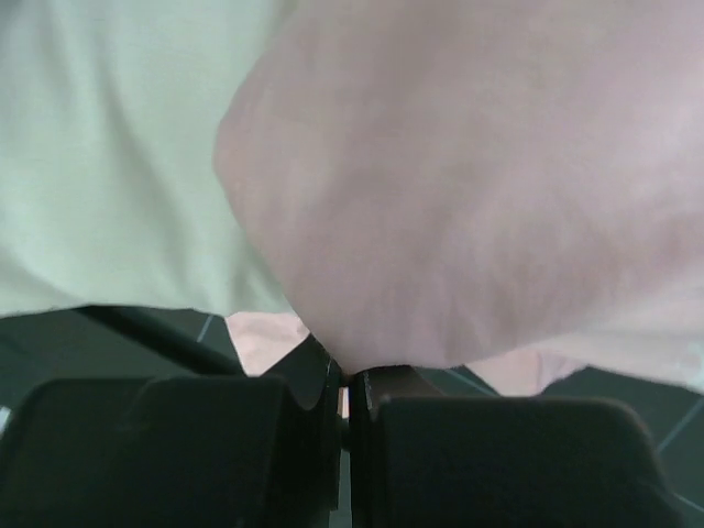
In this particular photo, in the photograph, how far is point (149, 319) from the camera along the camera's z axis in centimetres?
30.9

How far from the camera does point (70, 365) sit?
32.0cm

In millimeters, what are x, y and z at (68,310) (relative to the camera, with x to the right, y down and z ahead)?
(-207, 34, 310)

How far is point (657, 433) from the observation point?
296 mm

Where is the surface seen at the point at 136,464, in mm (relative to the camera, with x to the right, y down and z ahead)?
(-18, 16, 35)

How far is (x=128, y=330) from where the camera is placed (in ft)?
1.019

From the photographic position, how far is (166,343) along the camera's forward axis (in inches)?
12.23

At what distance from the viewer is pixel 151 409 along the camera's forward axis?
3.7 cm

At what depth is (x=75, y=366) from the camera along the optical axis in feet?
1.050

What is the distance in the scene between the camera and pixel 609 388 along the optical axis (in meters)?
0.290

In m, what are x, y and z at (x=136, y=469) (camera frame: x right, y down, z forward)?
(-0.018, 0.017, 0.034)

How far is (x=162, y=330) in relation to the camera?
30.9cm
